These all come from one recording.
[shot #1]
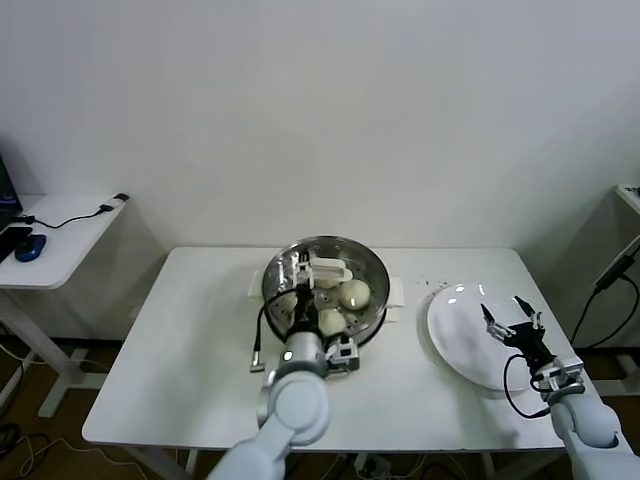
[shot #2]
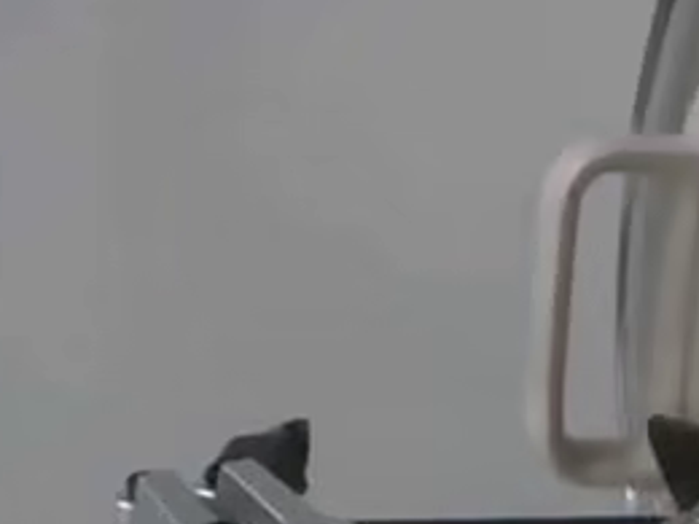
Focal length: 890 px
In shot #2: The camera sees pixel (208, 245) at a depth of 54 cm.
